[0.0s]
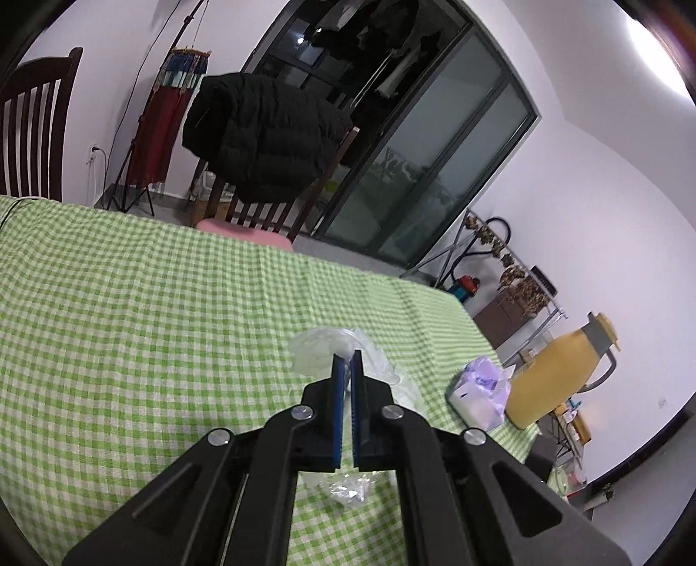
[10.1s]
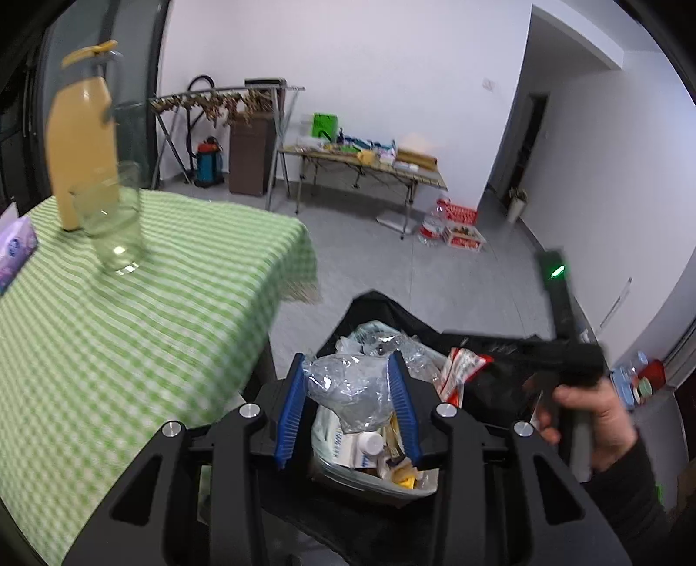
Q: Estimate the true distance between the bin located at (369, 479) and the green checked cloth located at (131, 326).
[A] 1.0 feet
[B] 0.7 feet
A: A
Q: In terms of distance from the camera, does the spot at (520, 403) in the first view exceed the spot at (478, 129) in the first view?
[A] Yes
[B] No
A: B
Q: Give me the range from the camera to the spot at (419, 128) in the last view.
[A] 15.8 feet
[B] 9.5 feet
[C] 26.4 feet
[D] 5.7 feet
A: D
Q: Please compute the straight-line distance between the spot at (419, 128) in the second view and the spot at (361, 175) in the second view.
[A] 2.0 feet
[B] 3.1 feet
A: A
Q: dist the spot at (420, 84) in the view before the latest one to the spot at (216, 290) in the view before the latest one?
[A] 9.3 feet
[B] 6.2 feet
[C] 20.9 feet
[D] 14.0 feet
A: B
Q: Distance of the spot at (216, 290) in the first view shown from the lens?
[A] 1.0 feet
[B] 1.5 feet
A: A
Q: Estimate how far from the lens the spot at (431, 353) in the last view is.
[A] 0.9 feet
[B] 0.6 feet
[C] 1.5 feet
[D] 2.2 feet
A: C
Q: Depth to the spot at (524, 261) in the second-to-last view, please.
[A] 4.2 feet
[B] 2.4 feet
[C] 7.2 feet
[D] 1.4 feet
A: C
